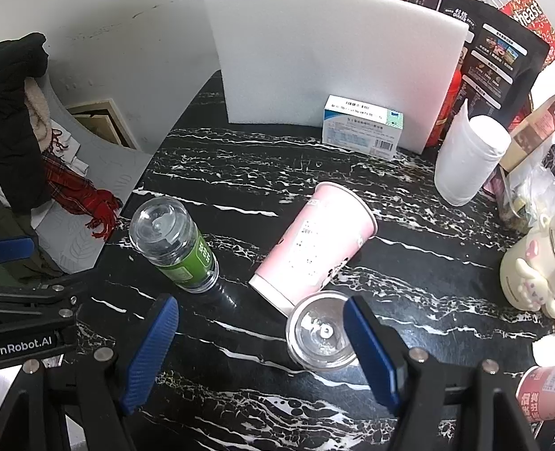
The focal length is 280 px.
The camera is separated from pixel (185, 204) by 40.1 centimeters.
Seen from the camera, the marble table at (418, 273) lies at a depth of 32.7 centimeters.
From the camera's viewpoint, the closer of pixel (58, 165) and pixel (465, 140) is pixel (465, 140).
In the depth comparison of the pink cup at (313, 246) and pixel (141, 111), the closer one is the pink cup at (313, 246).
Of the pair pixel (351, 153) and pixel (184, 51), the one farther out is pixel (184, 51).
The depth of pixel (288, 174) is 41.8 centimeters.
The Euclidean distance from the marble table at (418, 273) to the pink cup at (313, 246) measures 16.6 centimeters.
